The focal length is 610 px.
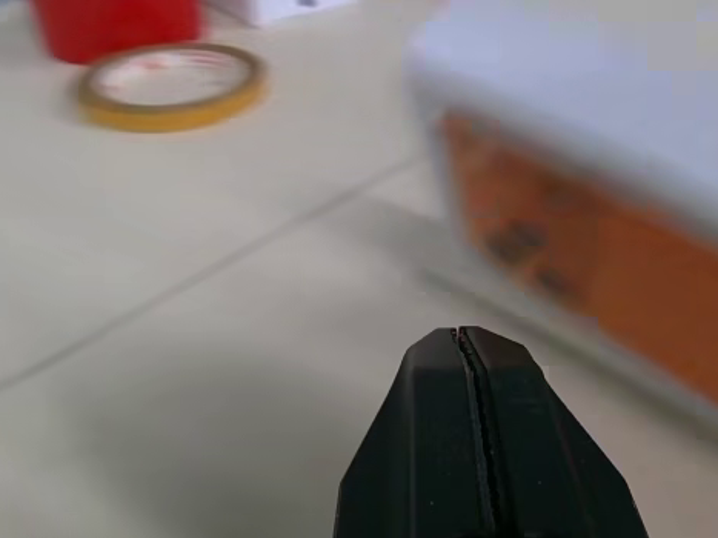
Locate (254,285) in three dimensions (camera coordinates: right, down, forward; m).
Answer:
(-0.043, 0.007, 0.254)

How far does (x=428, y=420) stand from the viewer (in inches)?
2.61

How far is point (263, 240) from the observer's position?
0.277 meters

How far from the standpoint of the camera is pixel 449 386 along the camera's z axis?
2.80 inches

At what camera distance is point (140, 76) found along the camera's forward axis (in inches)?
16.33

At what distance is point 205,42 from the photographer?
466 millimetres

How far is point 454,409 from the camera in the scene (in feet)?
0.222

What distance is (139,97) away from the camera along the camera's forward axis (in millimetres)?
389

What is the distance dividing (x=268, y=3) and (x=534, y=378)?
1.598 ft

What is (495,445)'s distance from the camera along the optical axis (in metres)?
0.063

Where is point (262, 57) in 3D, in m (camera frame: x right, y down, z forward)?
(-0.069, -0.152, 0.447)

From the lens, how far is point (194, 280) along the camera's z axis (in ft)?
0.848

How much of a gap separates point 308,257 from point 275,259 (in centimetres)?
1.4

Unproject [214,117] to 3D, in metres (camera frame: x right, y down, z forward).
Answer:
(-0.084, -0.089, 0.366)

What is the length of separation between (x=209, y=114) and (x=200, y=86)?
0.046m

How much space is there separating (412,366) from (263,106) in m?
0.334
